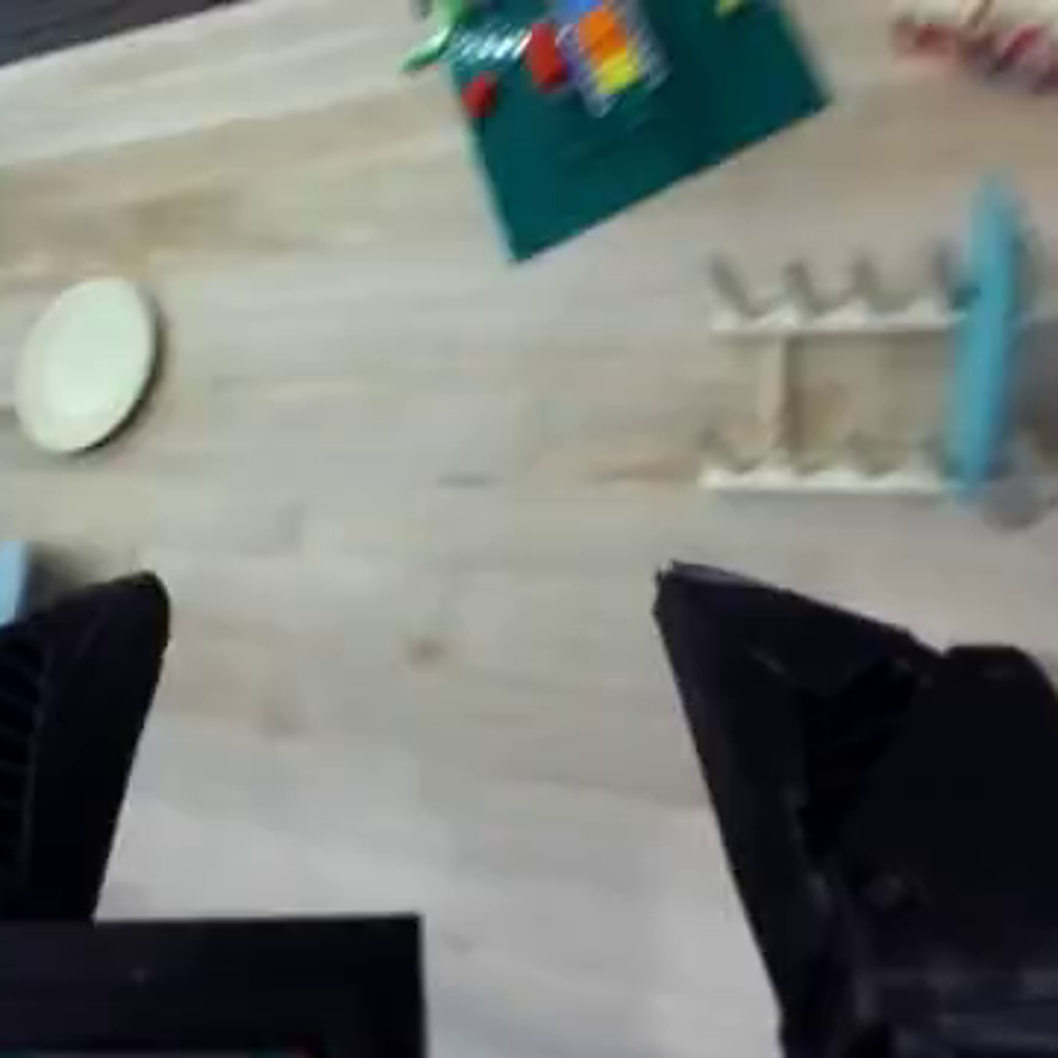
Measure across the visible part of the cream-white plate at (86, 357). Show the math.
Actual size ≈ 11.5 cm
Edges: (44, 449), (127, 283)
Size in pixels = sqrt((127 - 44)^2 + (449 - 283)^2) = 186 px
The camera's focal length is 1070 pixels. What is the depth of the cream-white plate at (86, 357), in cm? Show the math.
Depth = focal length * actual size / size in pixels = 1070 * 11.5 / 186 = 66.2 cm
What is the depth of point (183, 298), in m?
0.645
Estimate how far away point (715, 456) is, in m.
0.452
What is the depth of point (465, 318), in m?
0.539
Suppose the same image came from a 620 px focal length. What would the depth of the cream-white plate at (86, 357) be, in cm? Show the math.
Depth = focal length * actual size / size in pixels = 620 * 11.5 / 186 = 38.3 cm
